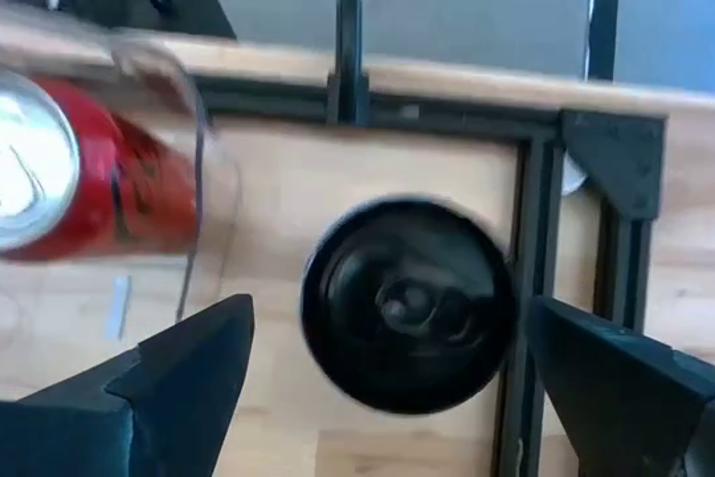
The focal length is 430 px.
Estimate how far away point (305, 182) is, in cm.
25.8
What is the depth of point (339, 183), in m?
0.258
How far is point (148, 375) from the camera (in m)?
0.065
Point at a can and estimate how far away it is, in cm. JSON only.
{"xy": [54, 184], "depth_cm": 13.1}
